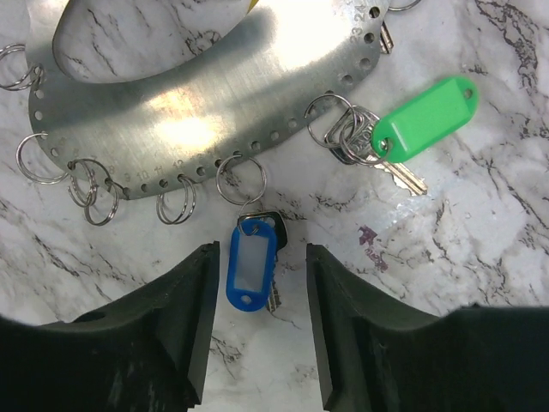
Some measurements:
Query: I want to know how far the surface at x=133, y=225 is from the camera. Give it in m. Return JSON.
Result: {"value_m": 0.170}
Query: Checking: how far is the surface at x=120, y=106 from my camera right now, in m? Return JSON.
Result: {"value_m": 0.157}
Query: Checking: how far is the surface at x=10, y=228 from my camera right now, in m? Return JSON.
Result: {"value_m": 0.175}
